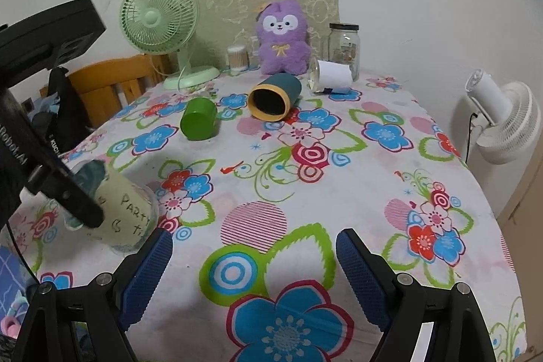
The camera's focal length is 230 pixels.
In this image, is the green cup located at (198, 121) narrower than 3 inches? Format: JSON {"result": true}
I want to know how far the green fan located at (158, 11) is from the purple plush toy located at (281, 28). (Unit: inches) Format: JSON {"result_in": 12.1}
